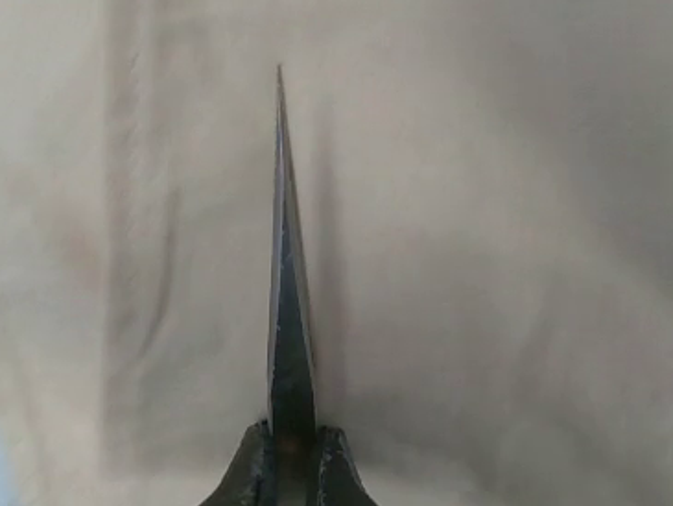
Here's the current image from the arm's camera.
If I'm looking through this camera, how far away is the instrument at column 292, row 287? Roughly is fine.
Looks like 13 centimeters.

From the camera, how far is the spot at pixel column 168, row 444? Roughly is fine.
It's roughly 16 centimeters from the lens.

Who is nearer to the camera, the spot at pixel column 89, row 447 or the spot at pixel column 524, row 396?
the spot at pixel column 524, row 396

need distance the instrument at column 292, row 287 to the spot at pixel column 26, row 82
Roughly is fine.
Roughly 6 centimeters.

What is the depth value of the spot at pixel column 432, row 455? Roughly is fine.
Its depth is about 15 centimeters.

